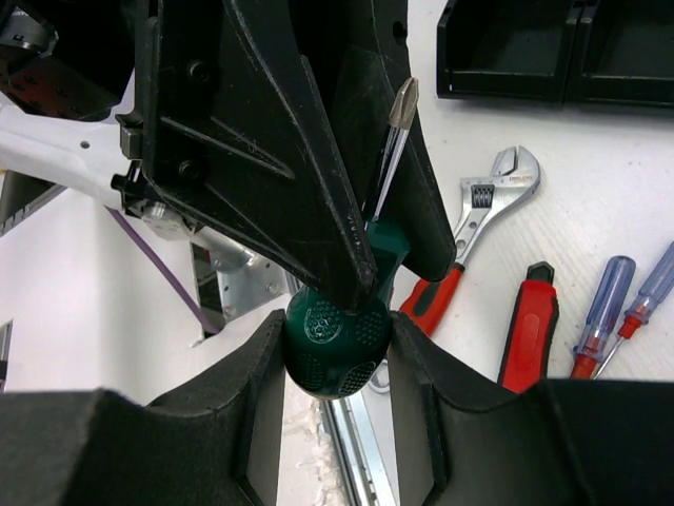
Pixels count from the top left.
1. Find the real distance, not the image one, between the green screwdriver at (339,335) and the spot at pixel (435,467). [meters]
Looks like 0.058 m.
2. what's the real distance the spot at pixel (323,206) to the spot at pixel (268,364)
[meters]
roughly 0.040 m
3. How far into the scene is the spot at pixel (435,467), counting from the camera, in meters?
I'd estimate 0.069 m.
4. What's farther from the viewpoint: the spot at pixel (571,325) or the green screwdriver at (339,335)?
That's the spot at pixel (571,325).
